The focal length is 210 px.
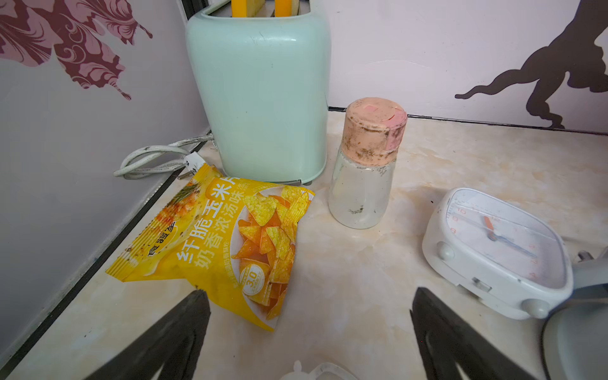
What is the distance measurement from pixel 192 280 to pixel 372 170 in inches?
6.66

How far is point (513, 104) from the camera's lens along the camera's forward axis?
1.262 feet

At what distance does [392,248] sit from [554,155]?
314 mm

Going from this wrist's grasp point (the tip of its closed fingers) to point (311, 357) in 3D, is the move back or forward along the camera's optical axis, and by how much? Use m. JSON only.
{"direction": "forward", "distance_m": 0.058}

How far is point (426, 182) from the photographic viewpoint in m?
0.27

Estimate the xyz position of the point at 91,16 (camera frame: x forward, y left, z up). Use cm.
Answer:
(22.9, 23.4, 16.8)

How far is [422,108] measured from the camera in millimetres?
417

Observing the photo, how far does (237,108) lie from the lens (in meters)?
0.19

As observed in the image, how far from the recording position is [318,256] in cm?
20.4

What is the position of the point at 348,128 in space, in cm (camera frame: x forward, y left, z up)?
(17.3, -3.4, 4.1)

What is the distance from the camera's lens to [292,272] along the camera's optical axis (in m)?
0.19

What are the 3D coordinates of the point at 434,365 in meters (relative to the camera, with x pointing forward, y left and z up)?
(0.075, -0.046, -0.061)

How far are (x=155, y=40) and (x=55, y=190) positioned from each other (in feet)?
0.72

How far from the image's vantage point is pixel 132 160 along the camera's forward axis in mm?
275

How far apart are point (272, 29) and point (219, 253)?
0.541 ft

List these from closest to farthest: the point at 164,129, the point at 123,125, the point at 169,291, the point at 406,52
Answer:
the point at 169,291 < the point at 123,125 < the point at 164,129 < the point at 406,52

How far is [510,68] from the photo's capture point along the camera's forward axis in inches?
13.87

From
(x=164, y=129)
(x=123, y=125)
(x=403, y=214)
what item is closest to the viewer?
(x=403, y=214)

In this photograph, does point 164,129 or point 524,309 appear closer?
point 524,309

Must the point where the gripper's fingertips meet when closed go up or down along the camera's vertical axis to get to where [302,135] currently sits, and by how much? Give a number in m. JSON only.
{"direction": "up", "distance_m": 0.094}

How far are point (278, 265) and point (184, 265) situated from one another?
72 mm

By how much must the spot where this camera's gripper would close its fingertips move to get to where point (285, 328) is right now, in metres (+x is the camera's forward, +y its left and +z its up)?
(0.070, 0.016, -0.057)

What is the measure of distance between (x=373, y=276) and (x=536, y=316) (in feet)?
0.35

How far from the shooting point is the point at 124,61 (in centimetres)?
26.8

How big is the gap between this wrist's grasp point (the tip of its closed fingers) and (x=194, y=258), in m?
0.11

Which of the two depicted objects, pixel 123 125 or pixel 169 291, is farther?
pixel 123 125

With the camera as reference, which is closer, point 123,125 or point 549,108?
point 123,125
